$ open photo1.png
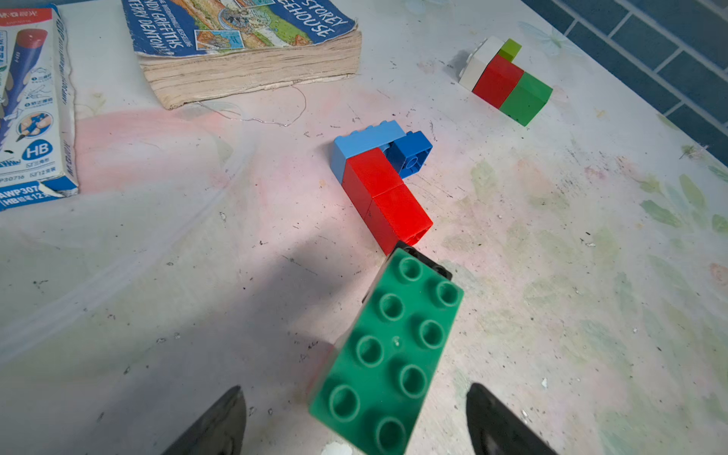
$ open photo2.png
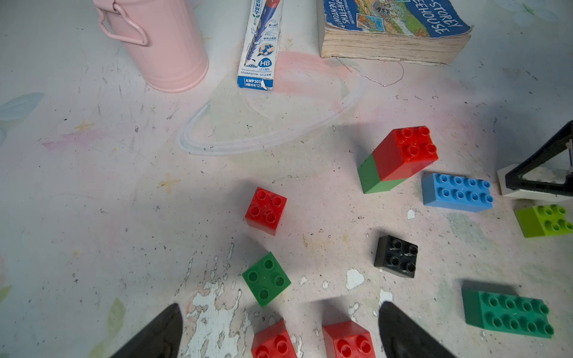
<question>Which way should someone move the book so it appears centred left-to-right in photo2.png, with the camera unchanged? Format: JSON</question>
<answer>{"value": "left"}</answer>
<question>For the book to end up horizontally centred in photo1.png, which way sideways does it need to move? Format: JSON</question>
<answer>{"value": "right"}</answer>
